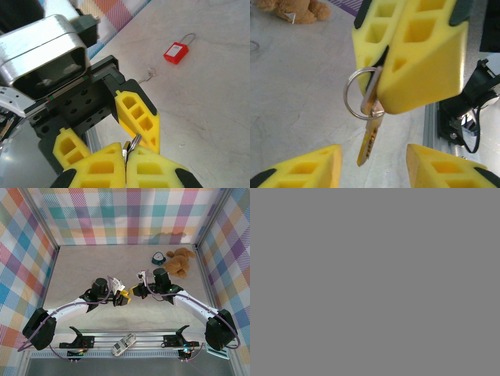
Looking at the red padlock near x=177, y=52 and the key near x=125, y=147, what sits nearer the lens is the key.
Looking at pixel x=90, y=116 and pixel x=63, y=104, what sits nearer the lens is pixel x=63, y=104.
Looking at pixel x=173, y=152 and pixel x=247, y=124, what sits nearer the lens is pixel x=247, y=124.
Looking at pixel x=106, y=106 and pixel x=22, y=46, what sits nearer the lens is pixel x=22, y=46.
The red padlock near x=177, y=52 lies at a distance from the key near x=125, y=147 of about 32.3 centimetres.
